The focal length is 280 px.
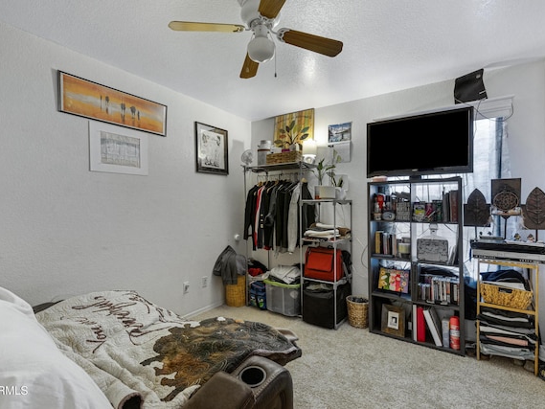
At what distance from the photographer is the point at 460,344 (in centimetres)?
237

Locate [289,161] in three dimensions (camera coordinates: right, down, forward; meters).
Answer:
(0.19, -0.49, 3.15)

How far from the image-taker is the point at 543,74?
2.36 m

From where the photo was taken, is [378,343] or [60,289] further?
[378,343]

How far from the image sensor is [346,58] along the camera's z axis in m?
2.31

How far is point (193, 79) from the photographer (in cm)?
267

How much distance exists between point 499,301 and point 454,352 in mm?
573

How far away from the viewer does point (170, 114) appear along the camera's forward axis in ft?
9.55

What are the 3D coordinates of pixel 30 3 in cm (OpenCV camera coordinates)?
(-147, -122, 164)

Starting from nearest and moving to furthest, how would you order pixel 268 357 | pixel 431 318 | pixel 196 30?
pixel 268 357, pixel 196 30, pixel 431 318

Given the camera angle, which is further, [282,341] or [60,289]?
[60,289]

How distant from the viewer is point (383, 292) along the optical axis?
9.10ft

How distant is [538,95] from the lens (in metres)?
2.38

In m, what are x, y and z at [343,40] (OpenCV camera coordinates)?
(0.52, -1.21, 2.06)

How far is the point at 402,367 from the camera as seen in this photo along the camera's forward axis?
2.19 meters

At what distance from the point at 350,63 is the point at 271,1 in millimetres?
1323

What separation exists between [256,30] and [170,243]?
219 cm

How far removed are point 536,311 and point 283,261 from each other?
2.41 meters

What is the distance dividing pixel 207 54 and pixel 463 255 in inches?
109

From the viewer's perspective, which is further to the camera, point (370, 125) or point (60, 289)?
point (370, 125)

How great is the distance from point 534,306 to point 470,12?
6.92 ft

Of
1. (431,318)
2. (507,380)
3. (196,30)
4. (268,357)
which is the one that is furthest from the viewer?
(431,318)

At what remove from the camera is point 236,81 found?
107 inches
